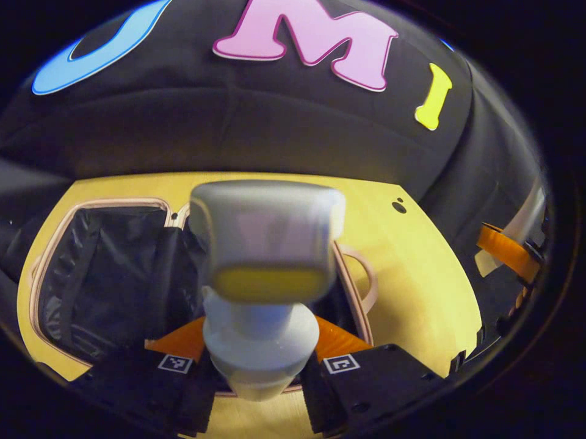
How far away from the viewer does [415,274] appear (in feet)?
1.350

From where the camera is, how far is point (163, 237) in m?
0.236

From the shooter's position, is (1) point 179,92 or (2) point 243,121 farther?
(2) point 243,121

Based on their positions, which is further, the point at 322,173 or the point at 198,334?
the point at 322,173

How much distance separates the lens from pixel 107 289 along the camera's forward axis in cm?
15.8

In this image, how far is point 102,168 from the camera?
0.997ft

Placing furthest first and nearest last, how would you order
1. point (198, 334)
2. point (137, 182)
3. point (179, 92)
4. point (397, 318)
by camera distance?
point (137, 182), point (397, 318), point (179, 92), point (198, 334)

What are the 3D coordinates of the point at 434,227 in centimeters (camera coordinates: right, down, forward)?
(52.0, 2.9, 58.1)

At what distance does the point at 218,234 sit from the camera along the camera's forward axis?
0.157 feet

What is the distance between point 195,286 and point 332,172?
0.488 metres

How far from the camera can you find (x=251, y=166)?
0.478 meters

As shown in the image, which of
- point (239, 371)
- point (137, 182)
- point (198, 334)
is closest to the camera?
point (239, 371)

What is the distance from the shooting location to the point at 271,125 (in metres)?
0.368

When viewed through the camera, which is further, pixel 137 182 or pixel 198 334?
pixel 137 182

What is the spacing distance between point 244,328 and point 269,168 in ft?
1.588

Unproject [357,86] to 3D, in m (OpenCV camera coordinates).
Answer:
(0.151, -0.318, 0.310)

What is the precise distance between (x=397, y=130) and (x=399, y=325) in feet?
1.783

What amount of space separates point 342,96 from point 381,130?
0.553 feet

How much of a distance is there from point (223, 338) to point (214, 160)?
1.482 ft

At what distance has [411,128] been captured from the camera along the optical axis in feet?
1.460

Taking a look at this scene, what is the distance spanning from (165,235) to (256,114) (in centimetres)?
30.1

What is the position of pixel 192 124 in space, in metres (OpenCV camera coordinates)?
(-0.188, -0.216, 0.308)

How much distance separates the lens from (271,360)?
0.192 ft
